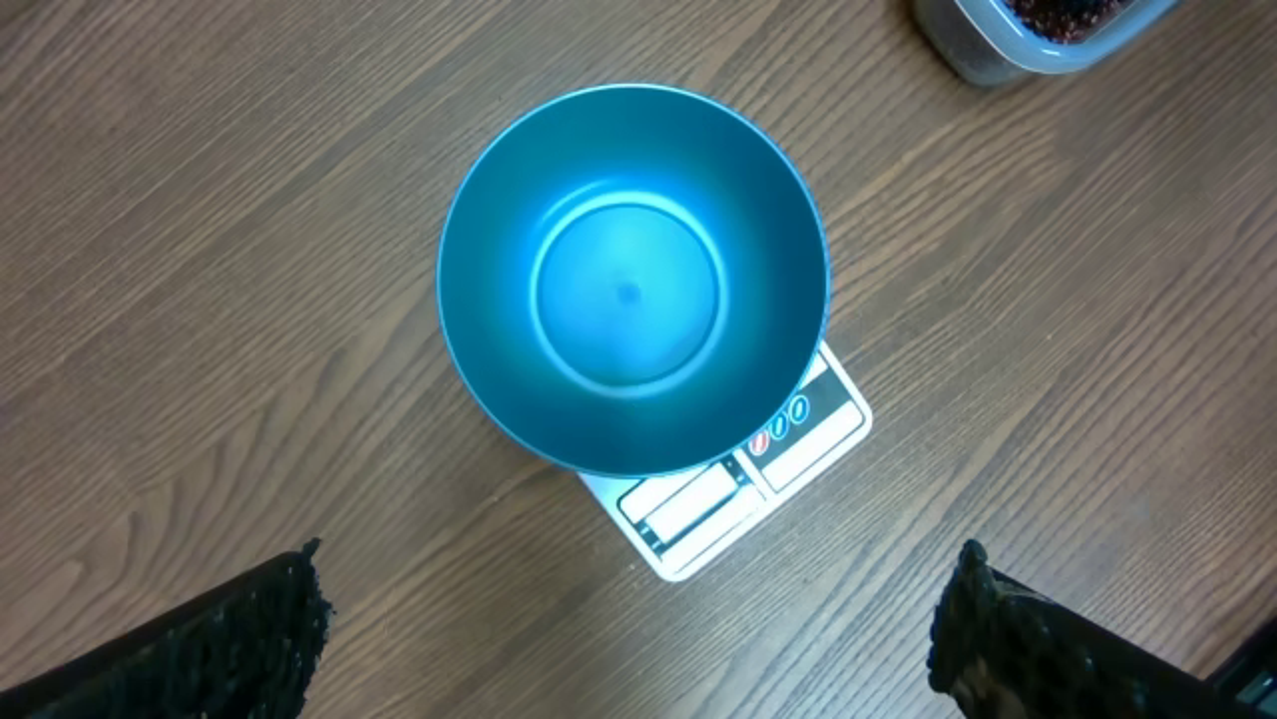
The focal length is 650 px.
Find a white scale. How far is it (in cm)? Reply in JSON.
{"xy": [685, 512], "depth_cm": 36.1}
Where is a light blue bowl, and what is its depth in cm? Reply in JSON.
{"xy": [631, 278], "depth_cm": 34.0}
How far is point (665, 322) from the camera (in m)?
0.341
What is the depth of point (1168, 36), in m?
0.398
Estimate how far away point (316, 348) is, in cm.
36.5
